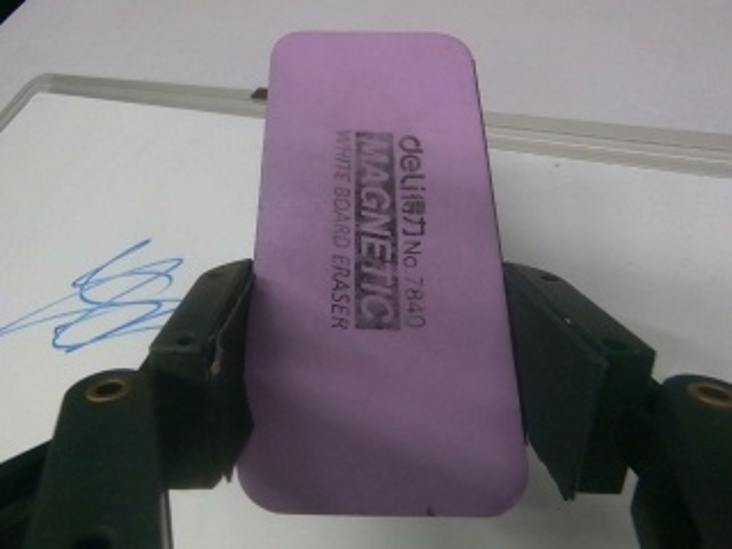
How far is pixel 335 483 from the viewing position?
83 millimetres

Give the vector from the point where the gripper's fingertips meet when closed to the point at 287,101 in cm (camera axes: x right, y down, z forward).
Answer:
(-1.8, -4.6, 0.0)

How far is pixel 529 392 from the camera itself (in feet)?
0.283

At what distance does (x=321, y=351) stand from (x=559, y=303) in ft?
0.133

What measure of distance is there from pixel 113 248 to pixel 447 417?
20.6 centimetres

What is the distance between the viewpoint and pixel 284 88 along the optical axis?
0.378 ft

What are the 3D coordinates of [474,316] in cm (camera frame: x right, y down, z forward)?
(2.0, 0.8, 9.2)

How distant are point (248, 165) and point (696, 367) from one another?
191 mm

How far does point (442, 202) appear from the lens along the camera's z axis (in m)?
0.100

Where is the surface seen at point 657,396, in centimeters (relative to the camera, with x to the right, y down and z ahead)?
(3.9, 1.6, 6.9)

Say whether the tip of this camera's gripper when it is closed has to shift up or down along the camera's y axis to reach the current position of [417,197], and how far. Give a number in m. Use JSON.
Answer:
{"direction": "up", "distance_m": 0.022}

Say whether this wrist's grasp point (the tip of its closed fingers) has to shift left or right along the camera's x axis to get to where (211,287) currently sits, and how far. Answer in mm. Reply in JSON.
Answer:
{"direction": "left", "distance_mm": 27}

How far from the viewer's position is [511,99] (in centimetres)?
22.4

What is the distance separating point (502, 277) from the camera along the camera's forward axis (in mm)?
95

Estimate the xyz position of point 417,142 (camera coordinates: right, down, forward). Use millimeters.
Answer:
(11, -28, 106)

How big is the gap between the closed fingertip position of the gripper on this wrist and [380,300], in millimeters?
21

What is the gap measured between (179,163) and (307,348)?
19.8 cm

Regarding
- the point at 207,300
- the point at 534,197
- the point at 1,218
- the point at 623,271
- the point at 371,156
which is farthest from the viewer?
the point at 1,218

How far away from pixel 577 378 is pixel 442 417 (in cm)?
2.3

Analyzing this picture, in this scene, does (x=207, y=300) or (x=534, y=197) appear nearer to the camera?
(x=207, y=300)

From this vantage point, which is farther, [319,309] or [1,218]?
[1,218]

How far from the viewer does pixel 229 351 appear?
0.255ft

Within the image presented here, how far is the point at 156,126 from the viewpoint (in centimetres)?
27.3

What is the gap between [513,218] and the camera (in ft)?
0.604

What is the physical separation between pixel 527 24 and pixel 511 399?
22.2 cm

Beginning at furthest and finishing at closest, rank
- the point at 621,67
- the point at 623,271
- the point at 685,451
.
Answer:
1. the point at 621,67
2. the point at 623,271
3. the point at 685,451
